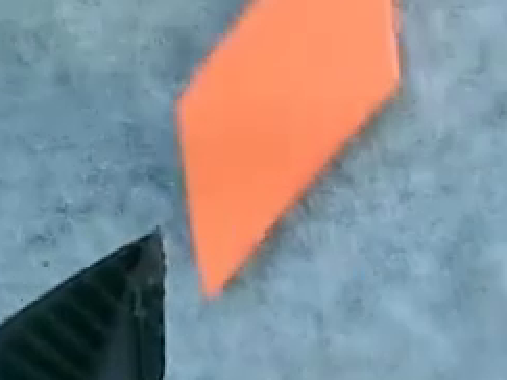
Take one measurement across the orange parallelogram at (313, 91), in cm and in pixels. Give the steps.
Real size ≈ 2.6 cm
Edges: (233, 26), (360, 130)
Size in the image = √((360 − 233)² + (130 − 26)²) = 164 px
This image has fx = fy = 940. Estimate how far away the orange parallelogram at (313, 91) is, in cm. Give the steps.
Depth = focal length × real size / size in the image = 940 × 2.6 / 164 = 14.9 cm
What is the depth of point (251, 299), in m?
0.164
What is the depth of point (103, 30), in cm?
15.7
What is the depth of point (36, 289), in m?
0.169
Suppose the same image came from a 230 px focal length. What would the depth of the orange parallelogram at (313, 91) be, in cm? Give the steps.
Depth = focal length × real size / size in the image = 230 × 2.6 / 164 = 3.6 cm
